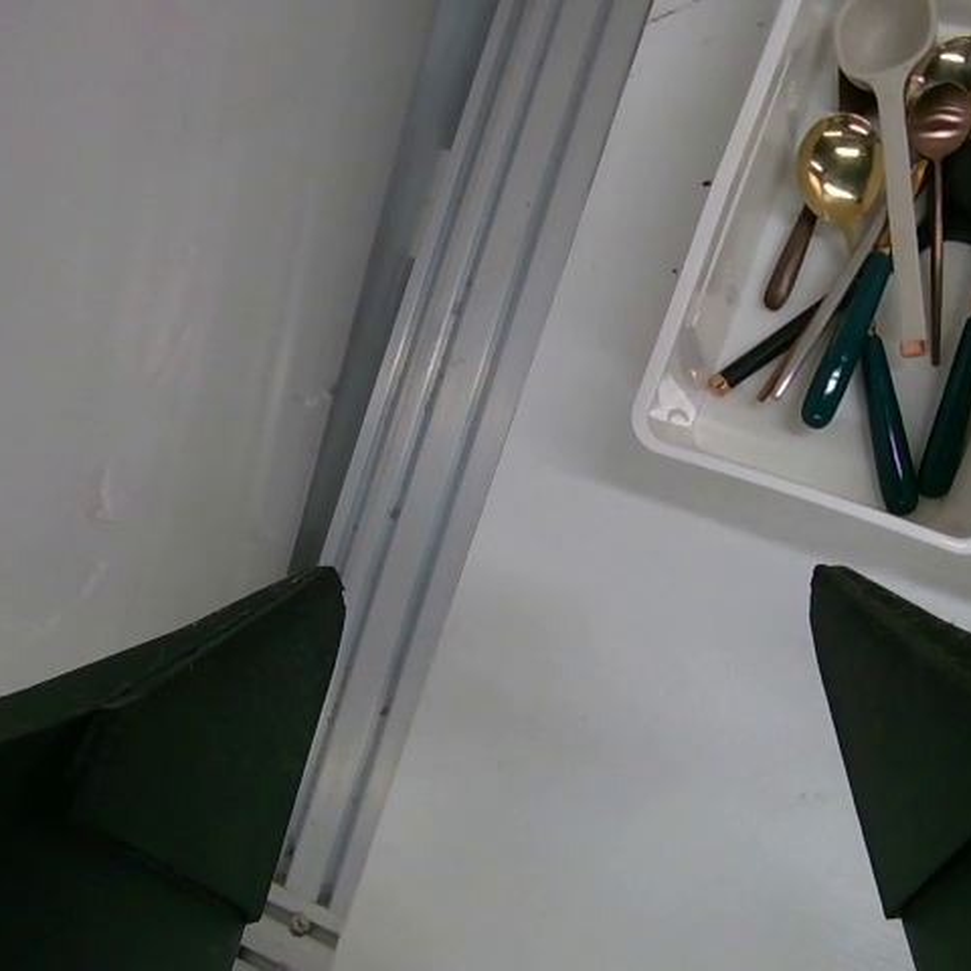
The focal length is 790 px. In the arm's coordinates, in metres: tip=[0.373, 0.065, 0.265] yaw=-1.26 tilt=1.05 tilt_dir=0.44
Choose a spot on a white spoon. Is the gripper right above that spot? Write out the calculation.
White spoon: at (885, 39)
Spot straight below the gripper: (699, 601)
Error right in the image ~ 0.097 m
Error up in the image ~ 0.256 m
Image right, in the arm's axes = (cos(yaw), sin(yaw)) = (cos(-1.26), sin(-1.26)) = (0.306, -0.952)
Image up, in the arm's axes = (-sin(yaw), cos(yaw)) = (0.952, 0.306)
Move = error right * image right + error up * image up = 0.097 * (0.306, -0.952) + 0.256 * (0.952, 0.306) = (0.273, -0.014) m
Goal = tip + move = (0.373, 0.065) + (0.273, -0.014) = (0.646, 0.051) m
Distance to move = sqrt(0.273**2 + (-0.014)**2) = 0.273 m
Lined up (within 0.02 m)? 0.273 >= 0.02, so no
